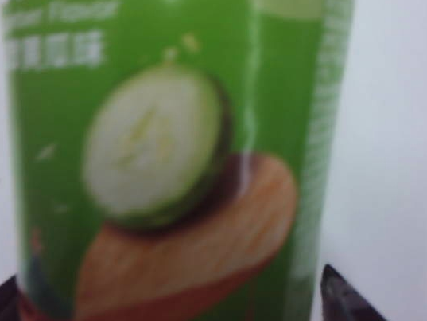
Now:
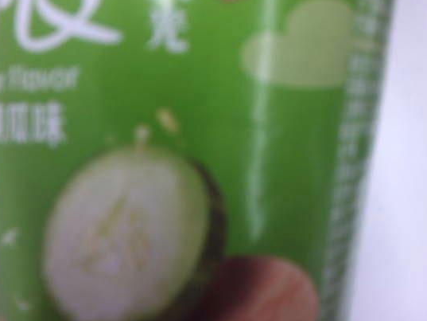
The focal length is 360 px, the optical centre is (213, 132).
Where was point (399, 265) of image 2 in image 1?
out of view
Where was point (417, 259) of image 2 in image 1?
out of view
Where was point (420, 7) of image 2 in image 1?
out of view
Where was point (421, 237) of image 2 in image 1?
out of view
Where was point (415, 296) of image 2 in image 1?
out of view
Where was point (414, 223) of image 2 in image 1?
out of view
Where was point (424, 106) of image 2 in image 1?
out of view
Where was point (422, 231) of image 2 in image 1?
out of view
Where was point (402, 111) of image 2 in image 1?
out of view
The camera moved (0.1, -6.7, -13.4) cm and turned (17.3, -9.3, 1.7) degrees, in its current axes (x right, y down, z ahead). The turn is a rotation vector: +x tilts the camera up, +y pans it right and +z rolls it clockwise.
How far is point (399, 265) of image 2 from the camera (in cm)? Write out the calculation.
Same point in image 1: out of view, so can't triangulate
Estimated depth ≈ 22.1 cm
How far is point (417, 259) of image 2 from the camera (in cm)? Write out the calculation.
Same point in image 1: out of view, so can't triangulate
Estimated depth ≈ 21.9 cm
